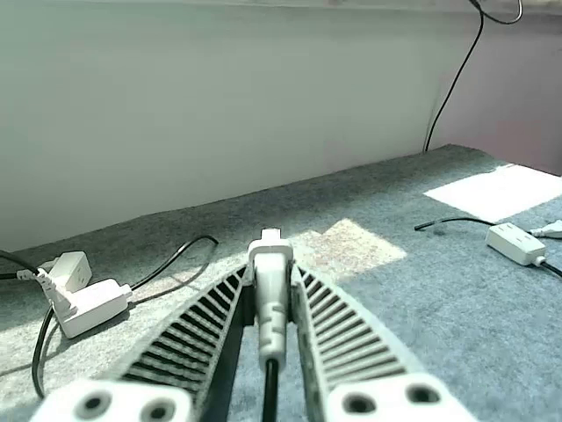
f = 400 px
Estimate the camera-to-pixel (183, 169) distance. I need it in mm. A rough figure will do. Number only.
481
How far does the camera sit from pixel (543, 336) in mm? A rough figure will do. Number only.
305
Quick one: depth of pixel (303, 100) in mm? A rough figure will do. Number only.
535
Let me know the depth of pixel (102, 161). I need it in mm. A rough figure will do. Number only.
428
